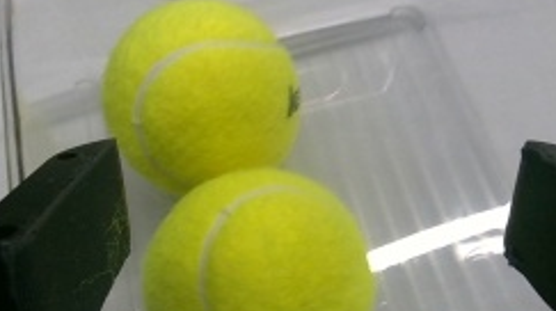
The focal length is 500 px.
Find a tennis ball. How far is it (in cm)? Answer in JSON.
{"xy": [257, 273], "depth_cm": 12.4}
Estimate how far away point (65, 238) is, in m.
0.078
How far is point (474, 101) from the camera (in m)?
0.212
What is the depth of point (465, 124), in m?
0.207
